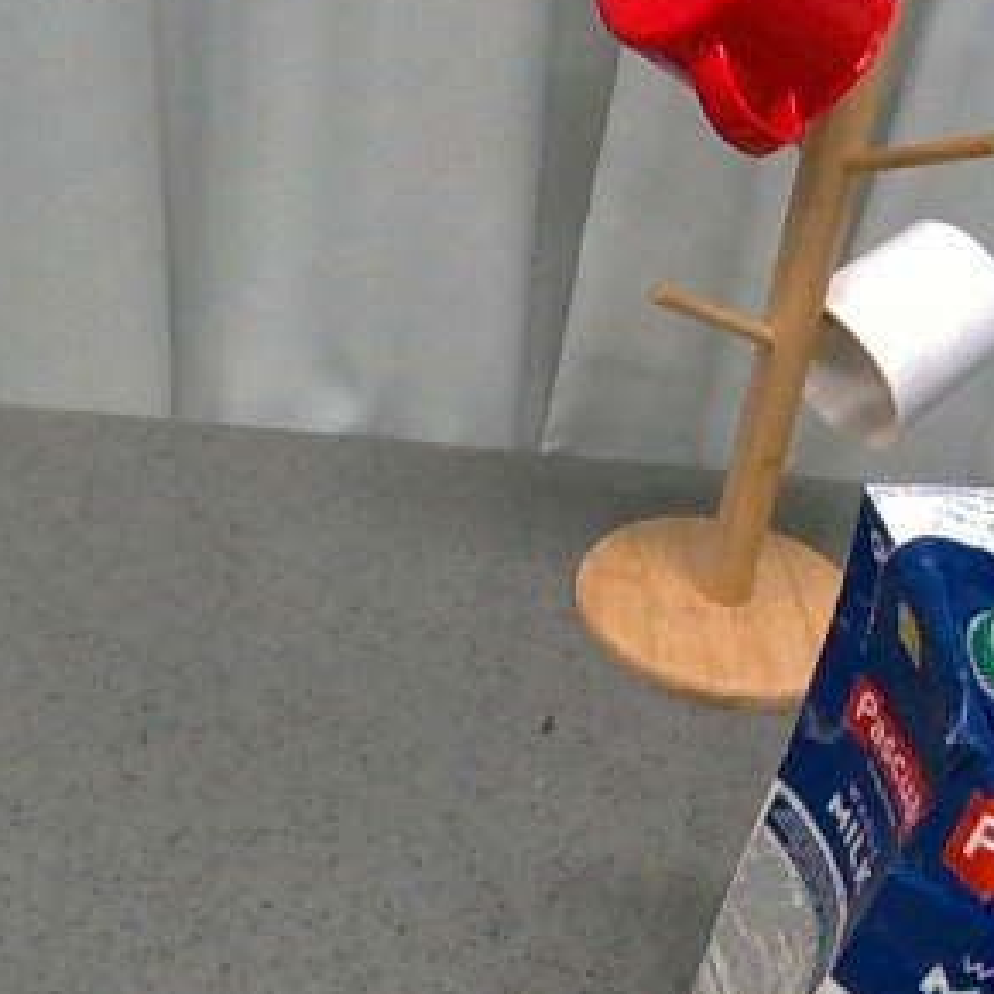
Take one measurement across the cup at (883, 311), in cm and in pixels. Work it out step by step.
Real size ≈ 6.3 cm
Edge pixels: (846, 269), (952, 390)
Size in the image = √((952 − 846)² + (390 − 269)²) = 161 px
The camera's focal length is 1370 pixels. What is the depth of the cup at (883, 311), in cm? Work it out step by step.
Depth = focal length × real size / size in the image = 1370 × 6.3 / 161 = 53.6 cm
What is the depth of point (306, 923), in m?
0.45
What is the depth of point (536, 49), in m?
0.61
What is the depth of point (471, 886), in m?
0.47
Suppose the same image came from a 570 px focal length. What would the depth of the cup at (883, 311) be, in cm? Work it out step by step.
Depth = focal length × real size / size in the image = 570 × 6.3 / 161 = 22.3 cm
